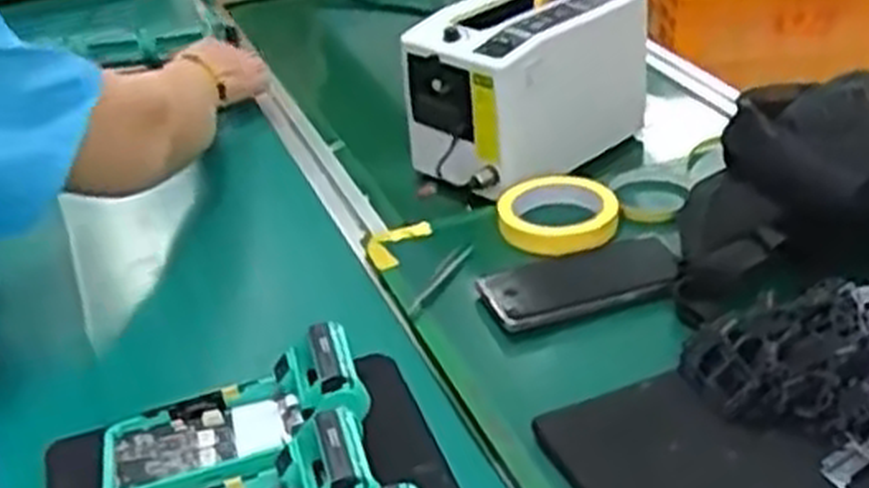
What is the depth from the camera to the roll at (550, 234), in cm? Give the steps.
Edge pixels: (496, 215), (619, 215)
Real size across the view ~ 10.5 cm
Size in pixels = 619 - 496 = 123 px
Focal length ~ 1000 px
Depth = focal length * real size / size in pixels = 1000 * 10.5 / 123 = 85.4 cm
